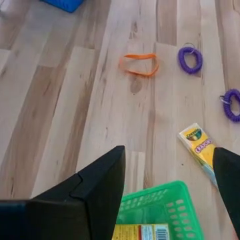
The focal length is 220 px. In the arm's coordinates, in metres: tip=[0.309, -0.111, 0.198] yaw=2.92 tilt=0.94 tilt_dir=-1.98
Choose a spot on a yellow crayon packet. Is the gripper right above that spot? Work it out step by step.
Yellow crayon packet: pixel (197, 147)
Spot straight below the gripper: (122, 215)
Gap right in the image ≈ 0.096 m
Gap up in the image ≈ 0.088 m
Image right, in the arm's axes = (cos(yaw), sin(yaw)) = (cos(2.92), sin(2.92)) = (-0.976, 0.220)
Image up, in the arm's axes = (-sin(yaw), cos(yaw)) = (-0.220, -0.976)
Move = gap right × image right + gap up × image up = 0.096 × (-0.976, 0.220) + 0.088 × (-0.220, -0.976) = (-0.113, -0.065) m
New position = tip + move = (0.309, -0.111) + (-0.113, -0.065) = (0.196, -0.176) m
Distance to move = √((-0.113)² + (-0.065)²) = 0.130 m
Lined up (within 0.02 m)? 0.130 ≥ 0.02, so no
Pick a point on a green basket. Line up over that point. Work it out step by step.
Green basket: pixel (155, 213)
Spot straight below the gripper: (122, 215)
Gap right in the image ≈ 0.039 m
Gap up in the image ≈ 0.004 m
Image right, in the arm's axes = (cos(yaw), sin(yaw)) = (cos(2.92), sin(2.92)) = (-0.976, 0.220)
Image up, in the arm's axes = (-sin(yaw), cos(yaw)) = (-0.220, -0.976)
Move = gap right × image right + gap up × image up = 0.039 × (-0.976, 0.220) + 0.004 × (-0.220, -0.976) = (-0.039, 0.005) m
New position = tip + move = (0.309, -0.111) + (-0.039, 0.005) = (0.270, -0.106) m
Distance to move = √((-0.039)² + 0.005²) = 0.039 m
Lined up before the move (within 0.02 m)? 0.039 ≥ 0.02, so no
